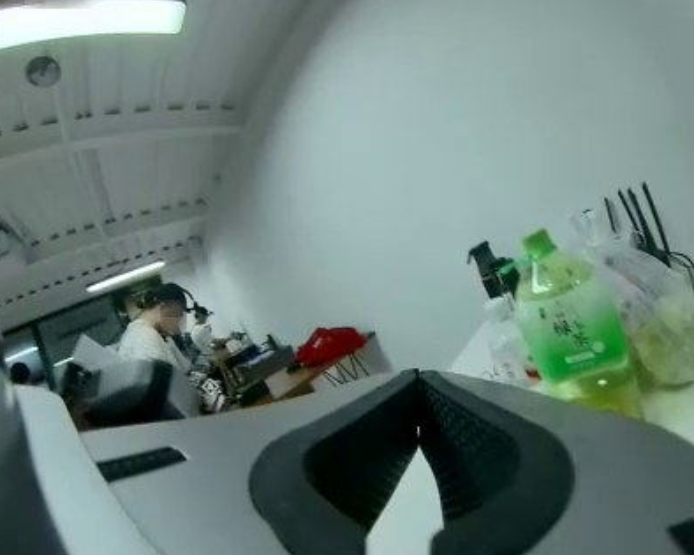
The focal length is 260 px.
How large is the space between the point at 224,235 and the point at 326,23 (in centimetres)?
268.5

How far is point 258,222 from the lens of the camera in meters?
2.465

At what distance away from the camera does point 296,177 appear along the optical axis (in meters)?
1.802

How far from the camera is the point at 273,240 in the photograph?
2.335 metres

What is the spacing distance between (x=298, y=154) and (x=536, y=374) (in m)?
1.808

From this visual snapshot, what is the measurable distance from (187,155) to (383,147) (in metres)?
2.381

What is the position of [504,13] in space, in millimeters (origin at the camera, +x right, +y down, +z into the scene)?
(513, -958, 563)

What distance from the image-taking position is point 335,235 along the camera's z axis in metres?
1.691

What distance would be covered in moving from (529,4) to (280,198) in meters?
1.940

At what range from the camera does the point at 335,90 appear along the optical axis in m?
1.292

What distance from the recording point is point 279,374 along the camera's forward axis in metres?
1.780

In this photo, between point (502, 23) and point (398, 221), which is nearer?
point (502, 23)

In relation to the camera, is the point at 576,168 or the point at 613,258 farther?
the point at 576,168

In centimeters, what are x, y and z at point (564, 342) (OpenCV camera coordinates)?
(21.1, 7.4, 20.9)

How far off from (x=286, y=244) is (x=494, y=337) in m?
2.012

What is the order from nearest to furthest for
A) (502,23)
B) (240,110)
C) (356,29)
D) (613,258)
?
1. (613,258)
2. (502,23)
3. (356,29)
4. (240,110)

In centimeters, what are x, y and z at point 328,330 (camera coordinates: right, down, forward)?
(-12.7, 35.3, 182.1)

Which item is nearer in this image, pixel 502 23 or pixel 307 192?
pixel 502 23

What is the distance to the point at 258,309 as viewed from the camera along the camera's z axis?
10.382 feet

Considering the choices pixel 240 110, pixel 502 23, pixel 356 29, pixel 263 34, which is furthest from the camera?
pixel 240 110

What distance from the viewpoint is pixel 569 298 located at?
197mm

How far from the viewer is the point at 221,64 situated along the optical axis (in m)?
1.620

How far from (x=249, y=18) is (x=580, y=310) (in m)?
2.254
